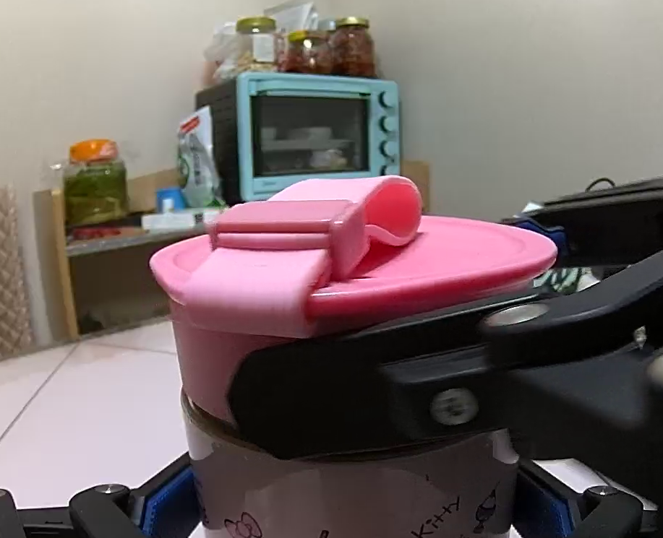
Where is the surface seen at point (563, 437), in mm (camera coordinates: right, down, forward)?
(27, 19, 57)

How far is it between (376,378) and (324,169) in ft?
4.015

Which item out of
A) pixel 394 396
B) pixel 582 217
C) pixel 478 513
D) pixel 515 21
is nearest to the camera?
pixel 394 396

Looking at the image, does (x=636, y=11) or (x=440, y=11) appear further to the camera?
(x=440, y=11)

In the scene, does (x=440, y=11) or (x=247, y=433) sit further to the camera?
(x=440, y=11)

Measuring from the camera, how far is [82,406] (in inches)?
14.29

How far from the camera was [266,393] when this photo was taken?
87 millimetres

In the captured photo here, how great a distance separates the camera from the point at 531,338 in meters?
0.063

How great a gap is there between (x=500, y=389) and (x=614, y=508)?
4.4cm

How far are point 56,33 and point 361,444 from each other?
132.1 cm

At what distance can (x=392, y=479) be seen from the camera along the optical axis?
90mm

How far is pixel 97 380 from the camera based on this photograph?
413mm

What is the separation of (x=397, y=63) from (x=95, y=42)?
0.749 m

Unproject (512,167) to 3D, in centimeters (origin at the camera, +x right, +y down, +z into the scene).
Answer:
(38.4, -22.5, 110.9)

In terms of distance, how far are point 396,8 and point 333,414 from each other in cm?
140.1

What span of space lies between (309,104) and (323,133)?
0.281 ft

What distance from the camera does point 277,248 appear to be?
0.093 m

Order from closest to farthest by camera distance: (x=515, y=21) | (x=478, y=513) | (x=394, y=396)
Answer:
(x=394, y=396) < (x=478, y=513) < (x=515, y=21)

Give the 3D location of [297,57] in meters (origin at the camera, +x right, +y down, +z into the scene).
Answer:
(-0.082, -0.497, 1.202)

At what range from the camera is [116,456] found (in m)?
0.294

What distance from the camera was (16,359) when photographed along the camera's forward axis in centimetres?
47.1

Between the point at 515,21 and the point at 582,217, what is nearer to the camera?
the point at 582,217

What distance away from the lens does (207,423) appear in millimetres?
102
